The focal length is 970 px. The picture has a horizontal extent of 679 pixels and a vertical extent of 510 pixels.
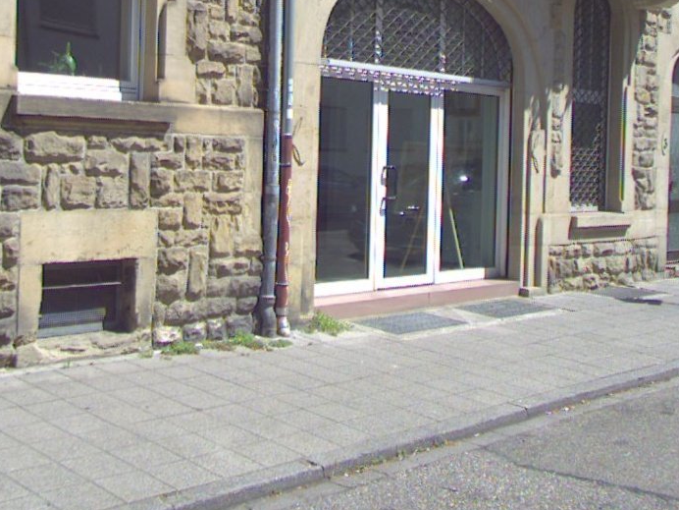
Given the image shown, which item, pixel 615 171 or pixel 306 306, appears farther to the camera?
pixel 615 171

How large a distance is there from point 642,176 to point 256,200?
275 inches

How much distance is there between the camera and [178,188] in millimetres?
7301

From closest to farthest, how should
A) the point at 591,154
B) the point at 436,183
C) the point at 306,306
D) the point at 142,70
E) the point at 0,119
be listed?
the point at 0,119
the point at 142,70
the point at 306,306
the point at 436,183
the point at 591,154

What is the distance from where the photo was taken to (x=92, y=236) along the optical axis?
675 cm

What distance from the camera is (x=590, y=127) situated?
41.9ft

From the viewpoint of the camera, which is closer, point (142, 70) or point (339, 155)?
point (142, 70)

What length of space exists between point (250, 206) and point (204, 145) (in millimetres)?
695

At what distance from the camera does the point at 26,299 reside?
21.0 ft

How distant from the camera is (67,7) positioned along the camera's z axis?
381 inches

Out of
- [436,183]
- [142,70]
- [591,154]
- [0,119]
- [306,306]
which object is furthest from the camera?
[591,154]

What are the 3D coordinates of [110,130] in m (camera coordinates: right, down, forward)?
(-1.64, -0.85, 6.79)

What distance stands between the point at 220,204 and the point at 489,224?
479cm

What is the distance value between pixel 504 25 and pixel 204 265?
534cm

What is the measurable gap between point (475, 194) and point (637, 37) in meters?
3.02

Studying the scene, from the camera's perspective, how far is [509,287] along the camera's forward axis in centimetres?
1112

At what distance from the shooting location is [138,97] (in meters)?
6.85

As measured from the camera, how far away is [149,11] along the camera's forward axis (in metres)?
7.22

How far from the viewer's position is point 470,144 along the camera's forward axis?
11.9 m

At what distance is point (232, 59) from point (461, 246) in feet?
17.6

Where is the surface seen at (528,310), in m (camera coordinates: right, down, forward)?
(1.85, 0.51, 10.18)

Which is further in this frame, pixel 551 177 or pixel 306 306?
pixel 551 177

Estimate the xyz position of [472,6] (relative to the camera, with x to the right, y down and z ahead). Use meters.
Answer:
(1.42, -2.57, 10.52)
